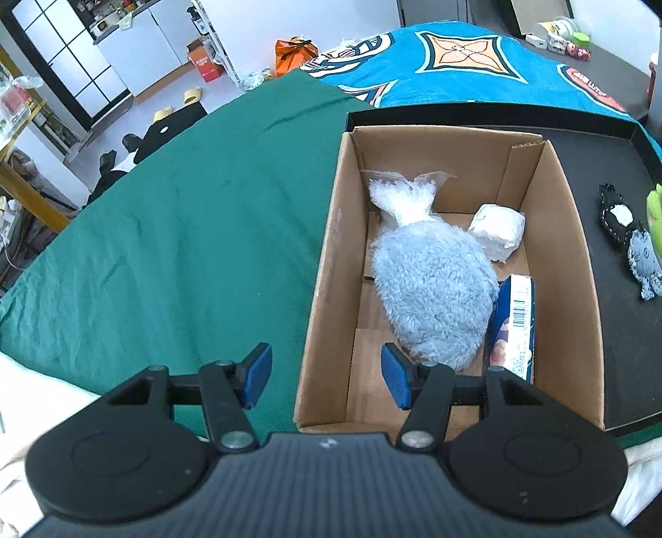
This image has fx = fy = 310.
Q1. Measure how much further back the surface at 368,315 is relative to the cardboard box near 327,265. (Unit: metres)
Don't guess: give "None" if it isn't shown.
A1. 0.073

Q2. So how far is the green cloth near 174,232 from the surface at 418,214 (metres)? Don't guess: give "None" if it isn't shown.
A2. 0.305

Q3. How far does the camera sit from the fluffy gray toy (metres)? Don't guess: give "None" if it isn't shown.
A3. 0.160

Q4. Locate the blue packet with one point. Don't guess: give "None" if it isn't shown.
A4. 515,327

